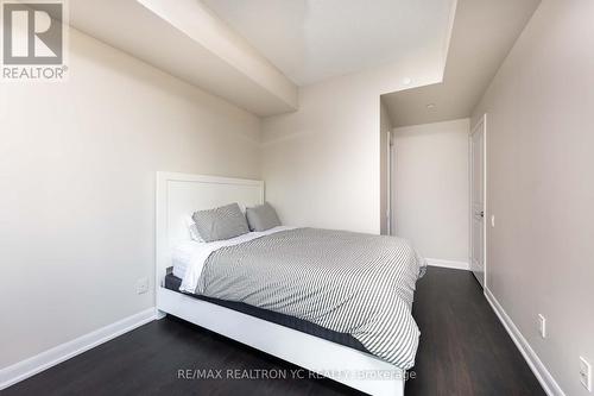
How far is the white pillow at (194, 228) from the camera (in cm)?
235.4
